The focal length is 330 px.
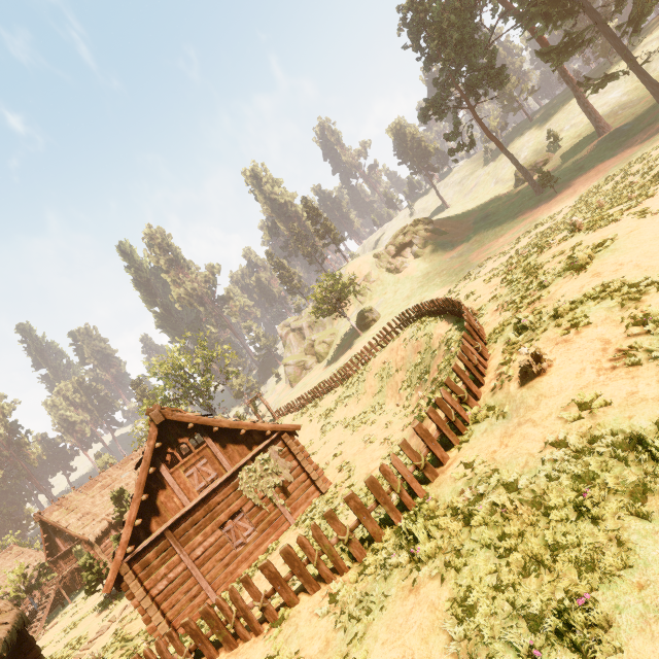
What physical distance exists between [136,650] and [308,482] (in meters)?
9.12

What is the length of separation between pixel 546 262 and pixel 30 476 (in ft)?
356

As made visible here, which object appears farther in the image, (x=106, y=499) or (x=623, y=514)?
(x=106, y=499)

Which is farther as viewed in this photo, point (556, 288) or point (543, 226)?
point (543, 226)

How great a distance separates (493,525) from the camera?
18.7ft

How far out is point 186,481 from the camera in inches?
567

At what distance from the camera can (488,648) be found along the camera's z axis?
4238 mm

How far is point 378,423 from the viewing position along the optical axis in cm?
1958

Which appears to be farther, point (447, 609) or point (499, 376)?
point (499, 376)

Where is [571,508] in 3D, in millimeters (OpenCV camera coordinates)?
(3708, 2732, 5039)

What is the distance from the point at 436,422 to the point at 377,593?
3.98 meters

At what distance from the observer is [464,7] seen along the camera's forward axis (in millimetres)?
42719

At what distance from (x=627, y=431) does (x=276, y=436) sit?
13151 mm

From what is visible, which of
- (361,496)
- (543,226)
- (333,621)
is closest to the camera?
(333,621)

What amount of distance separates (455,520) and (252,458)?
10802 mm

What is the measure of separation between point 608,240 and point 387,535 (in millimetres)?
11368

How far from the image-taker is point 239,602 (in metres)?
7.72

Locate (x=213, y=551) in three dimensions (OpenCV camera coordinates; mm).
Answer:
(-4828, 9249, 13734)

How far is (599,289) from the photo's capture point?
888 centimetres

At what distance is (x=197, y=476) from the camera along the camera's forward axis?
14.6 metres

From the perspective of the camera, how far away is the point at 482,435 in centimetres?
832

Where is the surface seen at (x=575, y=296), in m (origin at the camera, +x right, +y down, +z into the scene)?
(7.13, -0.97, 9.57)

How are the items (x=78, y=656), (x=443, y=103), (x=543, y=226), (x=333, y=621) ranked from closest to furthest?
(x=333, y=621) → (x=78, y=656) → (x=543, y=226) → (x=443, y=103)
